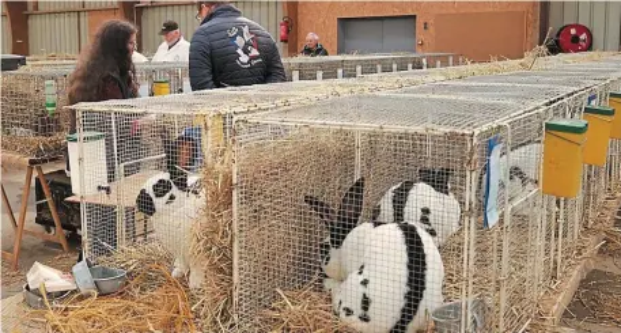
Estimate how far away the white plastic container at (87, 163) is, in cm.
297.1
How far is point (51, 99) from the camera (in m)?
5.062
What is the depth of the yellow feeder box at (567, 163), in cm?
247.7
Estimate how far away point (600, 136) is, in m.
3.166
